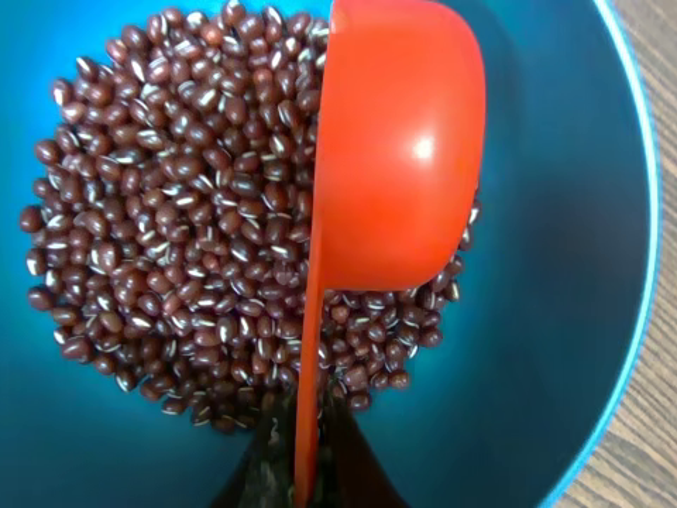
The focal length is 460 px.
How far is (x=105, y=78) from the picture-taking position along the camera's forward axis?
0.412ft

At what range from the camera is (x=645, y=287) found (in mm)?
90

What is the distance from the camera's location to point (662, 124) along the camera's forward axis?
19.8cm

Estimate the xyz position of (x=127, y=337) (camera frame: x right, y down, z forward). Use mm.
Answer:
(-63, 25, 133)

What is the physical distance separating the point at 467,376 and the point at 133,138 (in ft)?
0.378

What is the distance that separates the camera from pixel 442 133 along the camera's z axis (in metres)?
0.074

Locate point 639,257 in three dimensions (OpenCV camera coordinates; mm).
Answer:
(58, 1, 91)

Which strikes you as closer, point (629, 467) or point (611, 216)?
point (611, 216)

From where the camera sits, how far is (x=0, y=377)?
4.39 inches

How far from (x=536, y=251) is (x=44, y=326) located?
136 mm

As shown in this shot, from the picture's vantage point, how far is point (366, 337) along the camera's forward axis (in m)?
0.139

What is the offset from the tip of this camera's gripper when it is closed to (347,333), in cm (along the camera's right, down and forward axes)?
(0.7, -1.0, 4.4)

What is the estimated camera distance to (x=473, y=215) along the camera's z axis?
0.136 metres

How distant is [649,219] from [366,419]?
92 millimetres

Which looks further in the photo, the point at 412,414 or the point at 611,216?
the point at 412,414

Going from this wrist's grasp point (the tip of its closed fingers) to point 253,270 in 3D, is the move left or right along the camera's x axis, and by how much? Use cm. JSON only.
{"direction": "left", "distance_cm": 2.1}

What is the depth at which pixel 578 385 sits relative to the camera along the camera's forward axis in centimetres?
9.9

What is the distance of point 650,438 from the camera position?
0.213m

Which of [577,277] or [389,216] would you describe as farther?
[577,277]

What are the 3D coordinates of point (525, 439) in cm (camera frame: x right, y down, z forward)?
(4.2, 4.2, 10.4)

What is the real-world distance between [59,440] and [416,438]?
0.095 meters

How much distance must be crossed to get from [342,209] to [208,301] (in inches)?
2.78

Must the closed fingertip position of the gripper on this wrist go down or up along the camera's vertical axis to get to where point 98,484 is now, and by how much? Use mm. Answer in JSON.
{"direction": "down", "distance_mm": 25}

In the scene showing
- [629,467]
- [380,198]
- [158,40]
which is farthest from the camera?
[629,467]

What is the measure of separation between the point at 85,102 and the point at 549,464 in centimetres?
14.8

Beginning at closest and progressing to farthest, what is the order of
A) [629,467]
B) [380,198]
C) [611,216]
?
[380,198] → [611,216] → [629,467]

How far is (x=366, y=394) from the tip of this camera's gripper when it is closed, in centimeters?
5.0
